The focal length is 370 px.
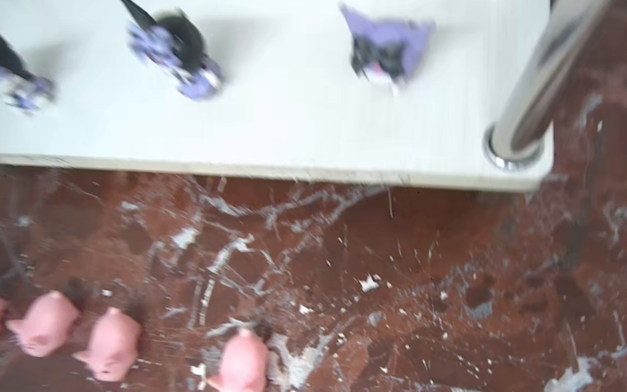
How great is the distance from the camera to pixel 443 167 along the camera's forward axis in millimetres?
212

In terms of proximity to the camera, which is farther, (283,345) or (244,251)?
(244,251)

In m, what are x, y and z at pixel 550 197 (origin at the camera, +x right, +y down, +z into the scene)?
(0.165, 0.002, 0.254)

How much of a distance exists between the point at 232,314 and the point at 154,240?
0.096 metres

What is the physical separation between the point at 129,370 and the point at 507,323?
0.905 feet

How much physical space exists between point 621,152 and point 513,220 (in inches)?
3.38

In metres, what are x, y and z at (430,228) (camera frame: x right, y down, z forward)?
(0.085, 0.023, 0.266)

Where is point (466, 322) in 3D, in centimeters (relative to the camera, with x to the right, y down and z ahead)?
(10.2, 7.9, 23.9)

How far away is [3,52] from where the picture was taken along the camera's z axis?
0.278 meters

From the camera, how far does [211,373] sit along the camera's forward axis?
0.879ft

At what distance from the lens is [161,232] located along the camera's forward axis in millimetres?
321

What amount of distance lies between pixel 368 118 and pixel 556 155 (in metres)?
0.143

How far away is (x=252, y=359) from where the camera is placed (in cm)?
24.2

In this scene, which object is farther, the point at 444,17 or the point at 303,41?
the point at 303,41

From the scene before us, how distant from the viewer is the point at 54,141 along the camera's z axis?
295mm

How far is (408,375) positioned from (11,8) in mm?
454

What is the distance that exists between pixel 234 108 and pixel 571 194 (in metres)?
0.238

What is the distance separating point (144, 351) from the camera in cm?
28.7

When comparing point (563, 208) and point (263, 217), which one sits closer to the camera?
point (563, 208)

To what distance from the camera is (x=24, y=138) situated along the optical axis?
30.4 cm

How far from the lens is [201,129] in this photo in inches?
10.39
